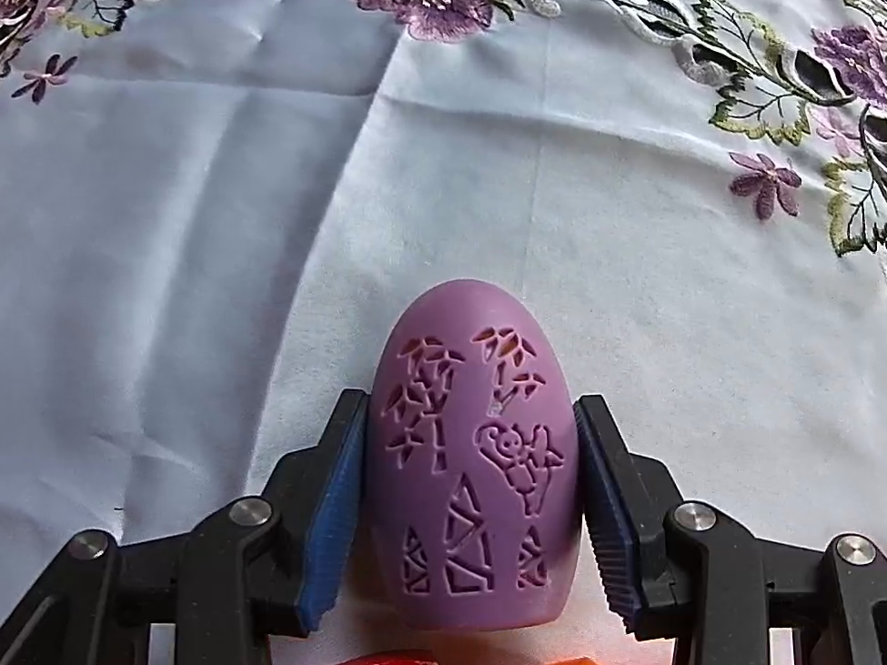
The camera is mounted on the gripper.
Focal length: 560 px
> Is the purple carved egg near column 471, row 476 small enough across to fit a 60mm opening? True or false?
True
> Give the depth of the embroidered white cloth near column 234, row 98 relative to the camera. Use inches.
6.4in
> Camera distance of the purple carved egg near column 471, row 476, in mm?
92mm
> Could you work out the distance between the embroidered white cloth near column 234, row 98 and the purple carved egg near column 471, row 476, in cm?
13.6cm
